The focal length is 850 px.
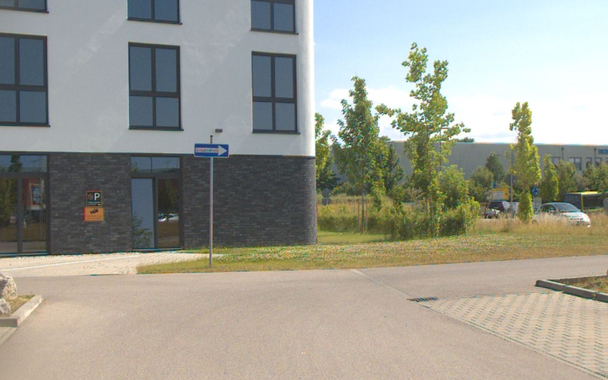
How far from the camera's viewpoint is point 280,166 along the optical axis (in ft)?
92.8

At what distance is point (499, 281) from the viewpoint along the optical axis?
16331 mm

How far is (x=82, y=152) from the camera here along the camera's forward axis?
995 inches

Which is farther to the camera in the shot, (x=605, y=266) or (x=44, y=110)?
(x=44, y=110)

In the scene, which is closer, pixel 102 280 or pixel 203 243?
pixel 102 280

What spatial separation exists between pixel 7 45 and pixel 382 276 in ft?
44.8

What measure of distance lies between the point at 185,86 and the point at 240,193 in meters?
3.71

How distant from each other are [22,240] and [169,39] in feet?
24.1

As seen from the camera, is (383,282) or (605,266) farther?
(605,266)

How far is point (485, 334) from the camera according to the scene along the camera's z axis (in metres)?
10.4

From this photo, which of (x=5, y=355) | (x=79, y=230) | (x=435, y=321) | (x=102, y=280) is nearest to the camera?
(x=5, y=355)

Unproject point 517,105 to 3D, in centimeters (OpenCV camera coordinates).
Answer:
(1043, -391, 4189)

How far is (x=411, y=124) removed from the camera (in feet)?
104

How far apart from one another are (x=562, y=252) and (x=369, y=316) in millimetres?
11198

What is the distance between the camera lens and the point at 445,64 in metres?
32.0

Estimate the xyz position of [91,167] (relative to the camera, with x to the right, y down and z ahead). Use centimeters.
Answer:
(-635, -63, 2538)

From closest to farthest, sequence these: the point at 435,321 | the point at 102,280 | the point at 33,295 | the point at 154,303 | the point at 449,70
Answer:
the point at 435,321, the point at 154,303, the point at 33,295, the point at 102,280, the point at 449,70

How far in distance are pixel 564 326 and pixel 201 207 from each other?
1736cm

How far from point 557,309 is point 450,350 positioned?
3724mm

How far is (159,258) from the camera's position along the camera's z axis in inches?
925

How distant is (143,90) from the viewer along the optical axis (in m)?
26.6

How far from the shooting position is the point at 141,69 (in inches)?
1047

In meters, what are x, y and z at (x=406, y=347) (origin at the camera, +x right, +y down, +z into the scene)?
(1.12, 1.64, 9.35)
